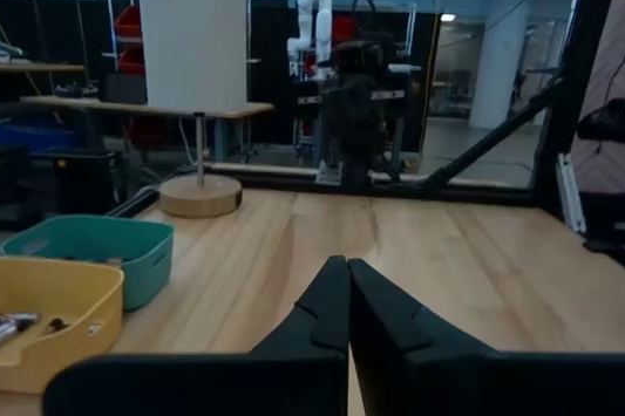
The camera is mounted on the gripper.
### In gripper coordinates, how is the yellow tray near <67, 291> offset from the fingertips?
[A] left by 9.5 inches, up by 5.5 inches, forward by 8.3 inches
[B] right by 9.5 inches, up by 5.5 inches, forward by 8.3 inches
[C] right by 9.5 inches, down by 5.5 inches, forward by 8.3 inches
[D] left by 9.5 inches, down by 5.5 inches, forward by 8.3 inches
D

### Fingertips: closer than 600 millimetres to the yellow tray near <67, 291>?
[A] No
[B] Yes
B

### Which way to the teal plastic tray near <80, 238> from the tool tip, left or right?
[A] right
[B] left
B

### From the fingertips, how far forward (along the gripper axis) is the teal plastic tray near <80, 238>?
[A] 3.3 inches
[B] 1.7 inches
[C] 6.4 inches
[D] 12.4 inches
D

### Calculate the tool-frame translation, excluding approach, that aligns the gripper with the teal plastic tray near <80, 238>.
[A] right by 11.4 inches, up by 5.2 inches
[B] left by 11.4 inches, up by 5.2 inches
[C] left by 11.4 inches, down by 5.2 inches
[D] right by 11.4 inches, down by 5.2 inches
C

